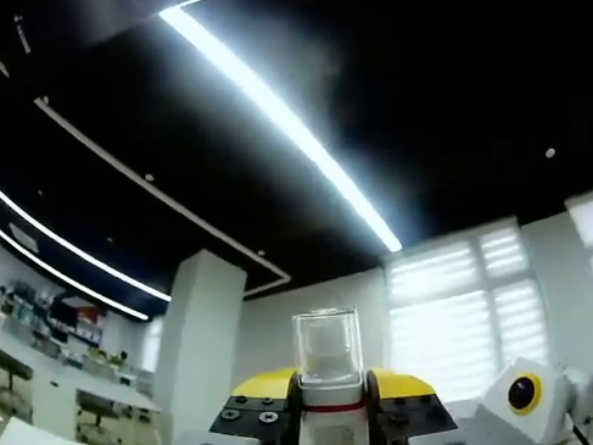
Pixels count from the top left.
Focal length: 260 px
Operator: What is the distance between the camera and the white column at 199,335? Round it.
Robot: 2.4 meters
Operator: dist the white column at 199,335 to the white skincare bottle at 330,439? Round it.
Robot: 2.8 meters
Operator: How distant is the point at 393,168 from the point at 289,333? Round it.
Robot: 2.4 meters
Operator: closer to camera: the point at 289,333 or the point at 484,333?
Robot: the point at 484,333
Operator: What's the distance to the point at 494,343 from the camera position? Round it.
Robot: 1.6 meters
